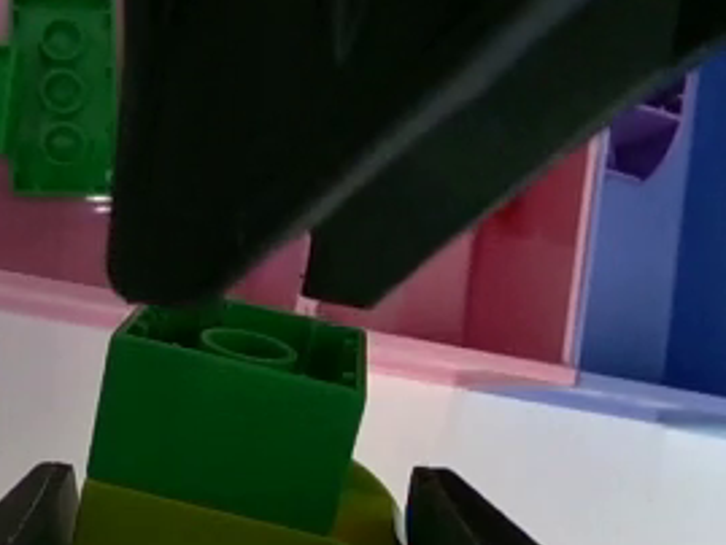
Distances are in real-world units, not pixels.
### Any idea how far the spot at (692,360) is from the spot at (184,379)? Reply in plain English.
Close to 26.7 centimeters.

### Need the farther of the spot at (692,360) and the spot at (562,214) from the camera. Reply in plain English.
The spot at (692,360) is further.

### Does the spot at (535,422) appear deeper in the image than the spot at (58,449)? (Y/N)
Y.

### Range to the spot at (184,379)? Reply in plain English.
It's about 12.5 centimeters away.

### I want to know how far the spot at (589,349) is from the spot at (535,422). Reply in plain English.
Looks like 3.1 centimeters.

### The spot at (589,349) — depth? Reply in plain English.
36.5 centimeters from the camera.

### What's the range from the camera to the spot at (511,230)? Reply in plain English.
I'd say 33.2 centimeters.

